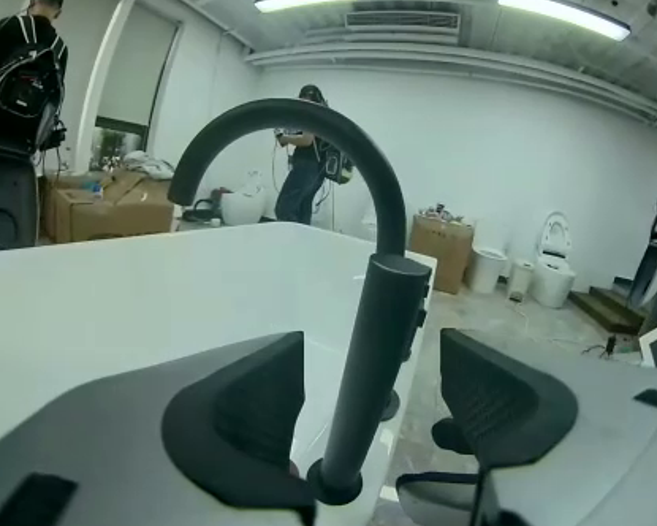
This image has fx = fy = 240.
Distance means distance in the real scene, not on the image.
<question>Calculate the distance from point (x=480, y=221) to point (x=260, y=19). Use a full sentence.</question>
<answer>A straight line from point (x=480, y=221) to point (x=260, y=19) would be 4.39 m long.</answer>
<question>What depth would a depth sensor at the camera report for point (x=399, y=81)? Use a full sentence.</question>
<answer>Seen from the camera, point (x=399, y=81) lies at a depth of 2.69 m.</answer>
<question>Under 6 m from the camera, point (x=260, y=19)? Reply YES or NO.</question>
<answer>YES.</answer>
<question>How far away does point (x=485, y=21) sit from the point where this was shot? Use a full sentence.</question>
<answer>Point (x=485, y=21) has a depth from the camera of 1.50 m.</answer>
